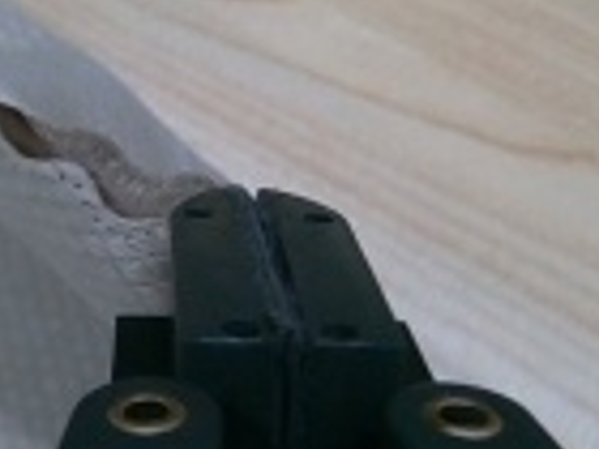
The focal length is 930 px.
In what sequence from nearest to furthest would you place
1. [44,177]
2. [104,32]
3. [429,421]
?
[429,421], [44,177], [104,32]

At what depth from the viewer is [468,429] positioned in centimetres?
7.3

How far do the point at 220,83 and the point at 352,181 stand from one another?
0.102 ft

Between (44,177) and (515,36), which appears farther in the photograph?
(515,36)

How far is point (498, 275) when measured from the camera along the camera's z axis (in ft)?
0.52

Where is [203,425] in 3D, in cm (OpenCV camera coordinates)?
(-0.7, 1.5, 6.9)

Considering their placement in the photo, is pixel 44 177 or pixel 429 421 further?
pixel 44 177

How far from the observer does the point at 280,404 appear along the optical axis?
0.259 feet

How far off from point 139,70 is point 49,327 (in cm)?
5.4

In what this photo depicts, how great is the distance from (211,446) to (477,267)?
0.322 ft

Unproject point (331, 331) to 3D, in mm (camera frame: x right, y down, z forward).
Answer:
(2, 9, 80)

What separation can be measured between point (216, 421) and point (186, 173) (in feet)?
0.20

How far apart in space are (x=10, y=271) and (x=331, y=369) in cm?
8.6

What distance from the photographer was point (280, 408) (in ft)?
0.26

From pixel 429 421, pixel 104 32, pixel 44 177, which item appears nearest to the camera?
pixel 429 421

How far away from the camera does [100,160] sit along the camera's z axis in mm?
119

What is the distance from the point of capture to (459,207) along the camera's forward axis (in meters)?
0.16

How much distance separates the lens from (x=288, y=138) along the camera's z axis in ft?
0.55

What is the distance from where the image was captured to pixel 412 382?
80 mm

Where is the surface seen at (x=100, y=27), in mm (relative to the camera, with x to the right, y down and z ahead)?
(-38, -38, 175)

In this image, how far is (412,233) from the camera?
160mm
